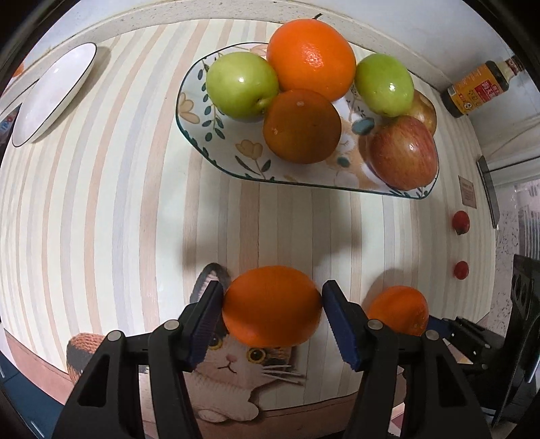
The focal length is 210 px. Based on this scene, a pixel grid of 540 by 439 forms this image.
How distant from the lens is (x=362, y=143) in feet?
0.580

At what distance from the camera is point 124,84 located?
142 mm

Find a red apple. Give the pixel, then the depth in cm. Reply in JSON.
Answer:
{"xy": [403, 152], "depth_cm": 12.4}

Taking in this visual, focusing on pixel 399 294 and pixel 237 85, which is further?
pixel 399 294

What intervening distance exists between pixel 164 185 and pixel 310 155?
0.114 meters

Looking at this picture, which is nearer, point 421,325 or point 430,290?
point 421,325

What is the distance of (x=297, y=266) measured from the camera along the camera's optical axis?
0.162m

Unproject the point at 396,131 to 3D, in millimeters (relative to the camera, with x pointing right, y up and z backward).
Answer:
(94, 74, -123)

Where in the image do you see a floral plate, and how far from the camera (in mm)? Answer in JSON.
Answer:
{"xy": [192, 111], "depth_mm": 134}

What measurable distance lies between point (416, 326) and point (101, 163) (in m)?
0.308

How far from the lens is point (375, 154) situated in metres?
0.144

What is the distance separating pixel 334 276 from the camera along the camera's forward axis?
6.61 inches

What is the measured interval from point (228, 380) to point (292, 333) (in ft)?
0.327

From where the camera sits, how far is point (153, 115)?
148mm

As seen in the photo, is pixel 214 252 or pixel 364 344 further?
pixel 214 252

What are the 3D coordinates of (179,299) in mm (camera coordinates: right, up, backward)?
(-71, -54, -143)

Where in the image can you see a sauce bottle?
(479, 89)

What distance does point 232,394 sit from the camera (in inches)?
5.58

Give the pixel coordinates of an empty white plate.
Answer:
(51,98)

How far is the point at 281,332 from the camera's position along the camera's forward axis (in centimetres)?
9.9

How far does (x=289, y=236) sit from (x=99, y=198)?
0.171 meters
